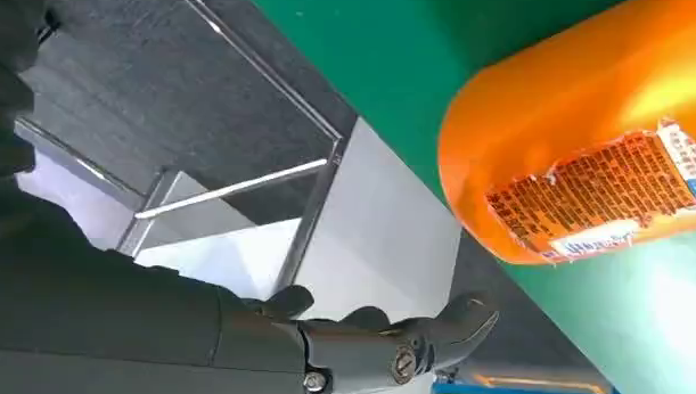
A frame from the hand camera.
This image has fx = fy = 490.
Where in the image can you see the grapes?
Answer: not in frame
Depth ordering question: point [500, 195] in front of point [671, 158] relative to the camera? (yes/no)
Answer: no
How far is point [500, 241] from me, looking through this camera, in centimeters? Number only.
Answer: 18.8
